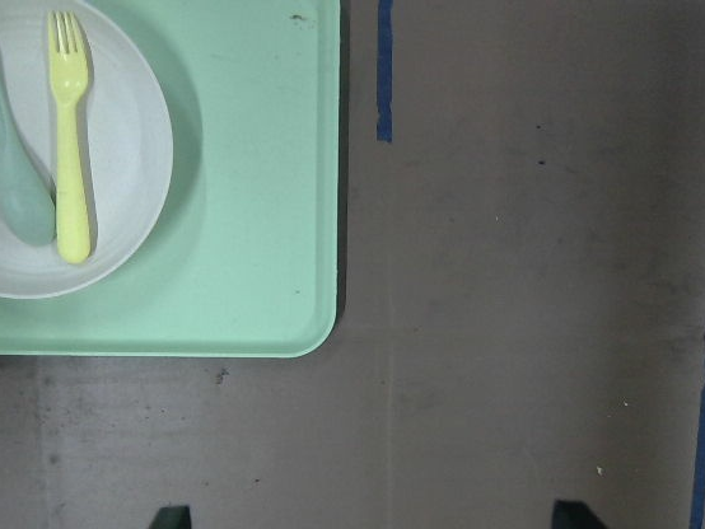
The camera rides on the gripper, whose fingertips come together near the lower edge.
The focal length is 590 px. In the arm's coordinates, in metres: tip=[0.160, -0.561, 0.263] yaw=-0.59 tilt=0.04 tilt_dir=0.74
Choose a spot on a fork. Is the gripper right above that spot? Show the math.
Fork: at (65, 41)
Where the gripper would land: (341, 364)
Error right in the picture ≈ -0.176 m
Error up in the picture ≈ 0.222 m
Picture right, in the arm's axes = (cos(yaw), sin(yaw)) = (cos(-0.59), sin(-0.59)) = (0.831, -0.556)
Picture up, in the arm's axes = (-sin(yaw), cos(yaw)) = (0.556, 0.831)
Move = error right × picture right + error up × picture up = -0.176 × (0.831, -0.556) + 0.222 × (0.556, 0.831) = (-0.023, 0.282) m
New position = tip + move = (0.160, -0.561) + (-0.023, 0.282) = (0.137, -0.279) m
Distance to move = √((-0.023)² + 0.282²) = 0.283 m
Lined up (within 0.02 m)? 0.283 ≥ 0.02, so no
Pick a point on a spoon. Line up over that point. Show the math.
Spoon: at (20, 191)
Where the gripper would land: (341, 364)
Error right in the picture ≈ -0.214 m
Error up in the picture ≈ 0.126 m
Picture right, in the arm's axes = (cos(yaw), sin(yaw)) = (cos(-0.59), sin(-0.59)) = (0.831, -0.556)
Picture up, in the arm's axes = (-sin(yaw), cos(yaw)) = (0.556, 0.831)
Move = error right × picture right + error up × picture up = -0.214 × (0.831, -0.556) + 0.126 × (0.556, 0.831) = (-0.108, 0.224) m
New position = tip + move = (0.160, -0.561) + (-0.108, 0.224) = (0.052, -0.337) m
Distance to move = √((-0.108)² + 0.224²) = 0.249 m
Already lined up (within 0.02 m)? 0.249 ≥ 0.02, so no
